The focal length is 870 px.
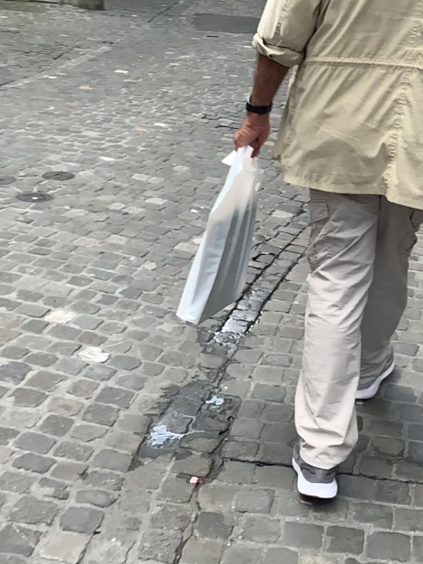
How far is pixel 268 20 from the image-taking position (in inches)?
76.0

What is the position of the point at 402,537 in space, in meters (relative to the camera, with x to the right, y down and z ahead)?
(0.44, 0.59, 1.98)

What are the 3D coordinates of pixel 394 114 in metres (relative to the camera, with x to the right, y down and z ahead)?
(0.40, -0.36, 1.86)

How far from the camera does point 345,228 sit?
81.2 inches

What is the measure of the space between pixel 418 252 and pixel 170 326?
1.36 meters

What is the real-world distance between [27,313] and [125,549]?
1251mm

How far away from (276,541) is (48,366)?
1.01 metres

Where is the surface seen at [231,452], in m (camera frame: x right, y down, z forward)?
(0.05, 0.45, 2.32)

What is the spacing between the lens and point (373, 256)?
6.83 ft

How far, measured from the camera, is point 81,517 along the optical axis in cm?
203

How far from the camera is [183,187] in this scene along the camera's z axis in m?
4.50

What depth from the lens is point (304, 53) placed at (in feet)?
6.43

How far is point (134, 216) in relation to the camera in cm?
404

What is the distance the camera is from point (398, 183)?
1.87m

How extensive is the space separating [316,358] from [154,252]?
1.68 metres

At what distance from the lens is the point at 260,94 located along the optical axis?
6.61ft

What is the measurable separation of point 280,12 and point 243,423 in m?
1.14
